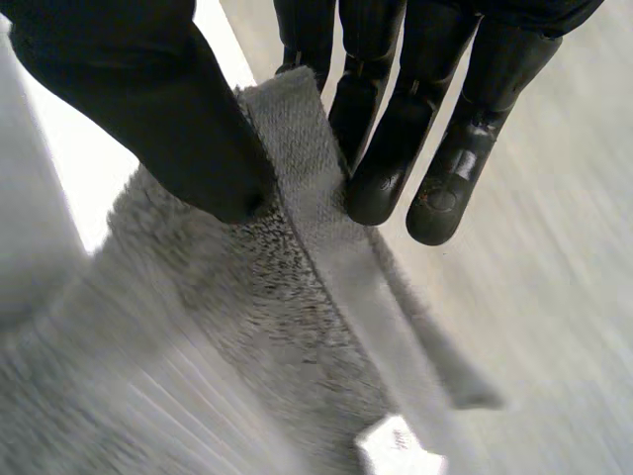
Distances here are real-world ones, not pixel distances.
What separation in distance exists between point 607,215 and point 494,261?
151mm

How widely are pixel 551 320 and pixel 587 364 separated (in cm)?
7.1

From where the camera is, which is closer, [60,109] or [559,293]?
[60,109]

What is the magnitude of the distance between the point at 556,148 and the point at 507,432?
407mm

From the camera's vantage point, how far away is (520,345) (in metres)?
0.548

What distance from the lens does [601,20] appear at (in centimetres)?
50.2

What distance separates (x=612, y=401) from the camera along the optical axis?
1.665ft

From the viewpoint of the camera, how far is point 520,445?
1.808ft

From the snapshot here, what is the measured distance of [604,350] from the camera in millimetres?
510

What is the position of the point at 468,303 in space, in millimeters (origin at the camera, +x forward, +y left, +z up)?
(574, -229, -102)

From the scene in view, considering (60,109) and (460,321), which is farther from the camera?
(460,321)

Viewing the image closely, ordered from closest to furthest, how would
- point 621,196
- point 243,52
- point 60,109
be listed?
point 60,109, point 621,196, point 243,52

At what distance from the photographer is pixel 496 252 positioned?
55.8cm

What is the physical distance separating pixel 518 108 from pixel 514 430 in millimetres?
459

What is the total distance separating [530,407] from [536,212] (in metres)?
0.275

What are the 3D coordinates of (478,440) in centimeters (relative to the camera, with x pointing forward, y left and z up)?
(57.3, -24.5, -30.7)

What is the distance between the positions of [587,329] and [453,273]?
0.184 metres

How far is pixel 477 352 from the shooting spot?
571 millimetres

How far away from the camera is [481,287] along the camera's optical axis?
567mm

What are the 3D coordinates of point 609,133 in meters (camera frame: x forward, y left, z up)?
(0.501, -0.386, 0.131)

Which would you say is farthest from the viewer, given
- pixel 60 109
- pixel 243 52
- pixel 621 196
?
pixel 243 52

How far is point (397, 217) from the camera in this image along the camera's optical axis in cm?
61.2

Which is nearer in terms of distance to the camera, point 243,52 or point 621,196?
point 621,196
